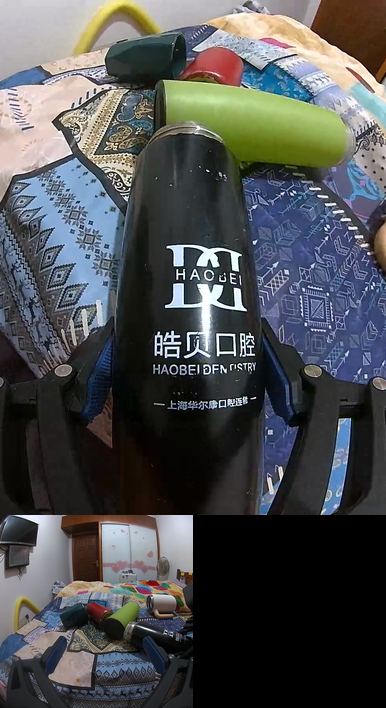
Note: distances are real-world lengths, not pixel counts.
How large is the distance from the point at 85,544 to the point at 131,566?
1586 millimetres

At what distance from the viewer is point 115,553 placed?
5.938ft

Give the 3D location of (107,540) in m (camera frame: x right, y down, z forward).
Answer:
(0.226, -1.683, 1.681)

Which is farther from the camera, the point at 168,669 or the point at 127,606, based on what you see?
the point at 127,606

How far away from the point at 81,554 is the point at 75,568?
48.2cm

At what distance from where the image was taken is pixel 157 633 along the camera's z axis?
0.149m

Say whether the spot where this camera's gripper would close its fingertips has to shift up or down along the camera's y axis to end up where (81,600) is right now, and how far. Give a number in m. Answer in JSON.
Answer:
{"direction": "up", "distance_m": 0.106}

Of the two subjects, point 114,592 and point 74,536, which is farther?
point 74,536

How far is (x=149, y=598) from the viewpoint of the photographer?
34.7 centimetres

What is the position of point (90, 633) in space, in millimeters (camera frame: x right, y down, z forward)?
(-19, 66, 276)

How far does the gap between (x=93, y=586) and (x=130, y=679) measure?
0.865m

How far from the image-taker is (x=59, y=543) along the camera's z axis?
5.639 feet

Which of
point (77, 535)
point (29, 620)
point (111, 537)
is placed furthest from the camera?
point (77, 535)

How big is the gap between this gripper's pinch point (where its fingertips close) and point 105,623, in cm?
10.5

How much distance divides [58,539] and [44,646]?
2.477 meters

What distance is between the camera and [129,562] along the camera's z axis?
1.855m

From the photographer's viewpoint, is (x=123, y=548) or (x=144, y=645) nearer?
(x=144, y=645)

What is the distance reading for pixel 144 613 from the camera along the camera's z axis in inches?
14.15

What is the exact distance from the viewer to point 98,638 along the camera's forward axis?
0.819 ft

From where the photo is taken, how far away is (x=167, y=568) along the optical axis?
51.91 inches

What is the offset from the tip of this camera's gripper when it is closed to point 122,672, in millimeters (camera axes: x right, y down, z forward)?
(34, 81, 6)

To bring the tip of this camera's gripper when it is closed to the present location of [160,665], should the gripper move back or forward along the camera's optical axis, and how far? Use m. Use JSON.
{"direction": "back", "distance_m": 0.074}

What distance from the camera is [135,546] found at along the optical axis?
1.645 meters

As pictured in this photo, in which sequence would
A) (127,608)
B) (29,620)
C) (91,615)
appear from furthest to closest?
(29,620)
(91,615)
(127,608)

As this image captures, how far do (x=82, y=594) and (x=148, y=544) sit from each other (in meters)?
2.245

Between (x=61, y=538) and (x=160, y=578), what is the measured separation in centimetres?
282.8

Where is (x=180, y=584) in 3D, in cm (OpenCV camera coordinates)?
(122.6, -40.9, 87.7)
